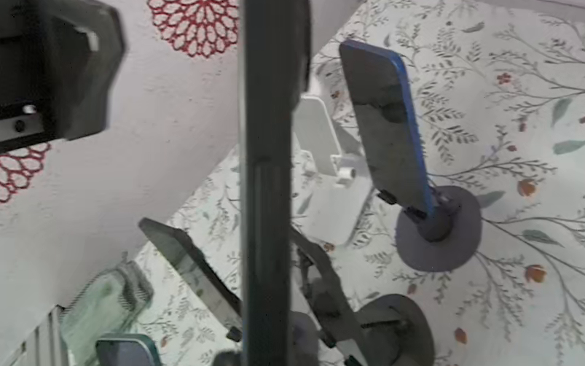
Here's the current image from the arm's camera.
Guess how far the spot at <49, 3> is from the lens.
A: 349 millimeters
B: 107 millimeters
C: 59 millimeters
D: 193 millimeters
D
Guess how far the spot at <571, 68> is from the lens.
A: 486 millimeters
B: 831 millimeters
A
Guess how far the spot at <275, 331> is from the lens.
A: 25 millimeters
B: 75 millimeters
C: 36 millimeters
D: 52 millimeters
B
Guess how far the spot at <442, 14> is from the lens.
A: 305 millimeters
B: 633 millimeters
C: 1314 millimeters
B
Guess how far the spot at <492, 332> is from the lens.
A: 884 millimeters
B: 414 millimeters
B
Guess how far the spot at <61, 117> is from the lens.
A: 297 millimeters
B: 208 millimeters
B
The spot at <492, 332> from the spot at <571, 68>, distance?
A: 119 millimeters
B: 56 millimeters
C: 254 millimeters
C
Give the depth of the spot at <122, 258> relative to the camera.
A: 832 millimeters
B: 1621 millimeters
C: 220 millimeters
D: 427 millimeters
A
